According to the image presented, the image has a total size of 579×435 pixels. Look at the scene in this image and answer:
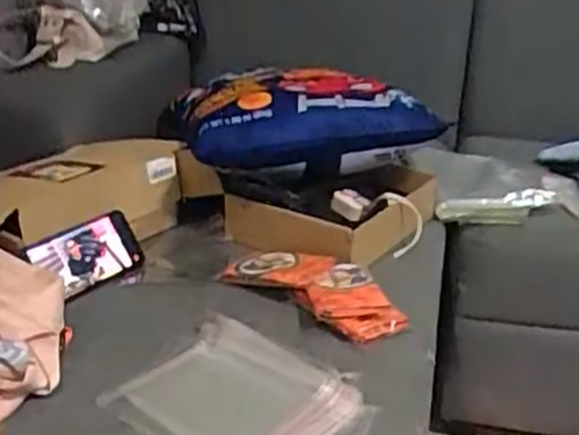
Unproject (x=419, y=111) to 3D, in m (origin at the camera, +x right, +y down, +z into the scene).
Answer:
(0.189, -0.154, 1.095)

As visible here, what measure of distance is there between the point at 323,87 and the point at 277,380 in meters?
0.492

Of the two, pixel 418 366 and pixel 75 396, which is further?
pixel 418 366

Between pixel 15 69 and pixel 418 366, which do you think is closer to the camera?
pixel 418 366

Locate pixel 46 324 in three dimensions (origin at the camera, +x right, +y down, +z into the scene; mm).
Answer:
(-243, 107, 763)

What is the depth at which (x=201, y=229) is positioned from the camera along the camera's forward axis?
107.5 centimetres

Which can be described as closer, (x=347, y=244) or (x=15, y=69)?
(x=347, y=244)

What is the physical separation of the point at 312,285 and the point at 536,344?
49.9 cm

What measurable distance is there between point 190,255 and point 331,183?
0.755ft

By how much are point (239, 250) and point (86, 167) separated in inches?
9.19

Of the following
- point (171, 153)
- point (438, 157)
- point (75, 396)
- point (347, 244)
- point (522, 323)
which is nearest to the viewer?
point (75, 396)

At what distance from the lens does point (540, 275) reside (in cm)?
117.7

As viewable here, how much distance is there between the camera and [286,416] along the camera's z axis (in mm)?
717

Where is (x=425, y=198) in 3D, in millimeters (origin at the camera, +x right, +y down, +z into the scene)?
(205, -29, 1135)

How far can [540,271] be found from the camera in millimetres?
1177

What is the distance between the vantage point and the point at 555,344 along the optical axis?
119.9 cm

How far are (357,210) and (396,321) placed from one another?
0.789 ft

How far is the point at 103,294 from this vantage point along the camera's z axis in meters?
0.909

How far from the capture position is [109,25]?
4.028ft

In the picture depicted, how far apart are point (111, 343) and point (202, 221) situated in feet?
0.926

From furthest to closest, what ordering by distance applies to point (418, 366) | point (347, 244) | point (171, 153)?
point (171, 153) → point (347, 244) → point (418, 366)

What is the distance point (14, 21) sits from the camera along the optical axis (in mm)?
1250

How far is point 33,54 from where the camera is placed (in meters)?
1.237
